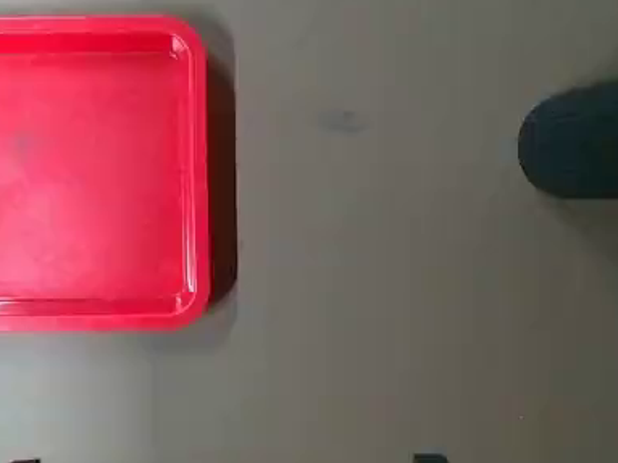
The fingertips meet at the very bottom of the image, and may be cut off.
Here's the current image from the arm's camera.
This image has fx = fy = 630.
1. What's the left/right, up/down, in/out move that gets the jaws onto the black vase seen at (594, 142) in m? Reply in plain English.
In the end effector's own frame, reaching the black vase seen at (594, 142) takes a move of 0.237 m right, 0.092 m up and 0.296 m forward.
